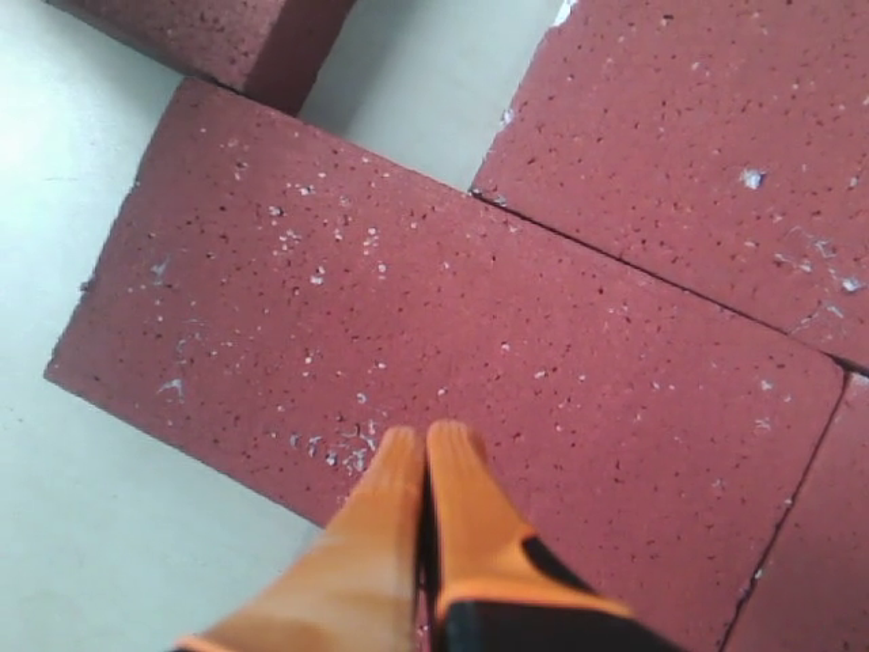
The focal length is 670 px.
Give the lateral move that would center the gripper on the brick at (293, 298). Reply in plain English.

I'd say 5 cm left.

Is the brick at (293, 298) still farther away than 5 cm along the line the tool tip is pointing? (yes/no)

yes

